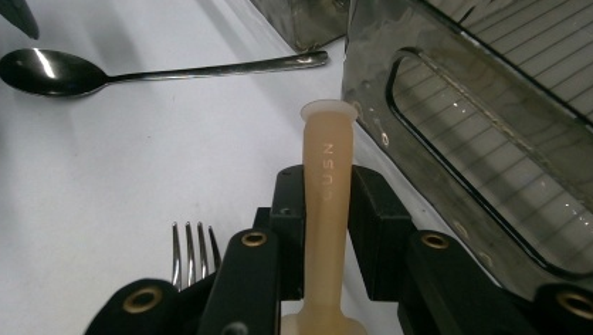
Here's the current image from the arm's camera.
The pale plastic spoon at <325, 173> has a depth from the camera of 85 mm.
The spot at <551, 111> has a depth from the camera of 69 mm.
The spot at <426, 161> has a depth from the camera of 120 mm.
The spot at <102, 280> has a depth from the camera of 132 mm.
The spot at <58, 171> has a depth from the camera of 159 mm.
The spot at <363, 300> has a depth from the camera of 120 mm.
Of the spot at <568, 90> and the spot at <427, 169>, the more remote from the camera is the spot at <568, 90>.
